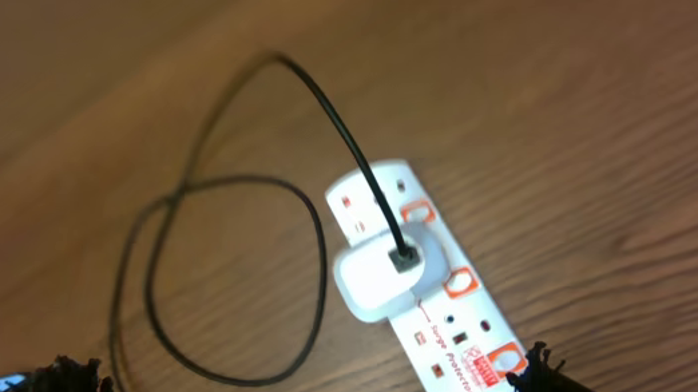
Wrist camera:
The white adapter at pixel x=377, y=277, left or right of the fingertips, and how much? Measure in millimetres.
Right: 42 mm
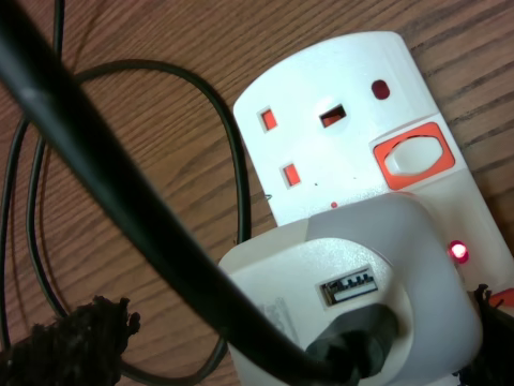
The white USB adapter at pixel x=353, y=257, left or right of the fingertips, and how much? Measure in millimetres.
Right: 13 mm
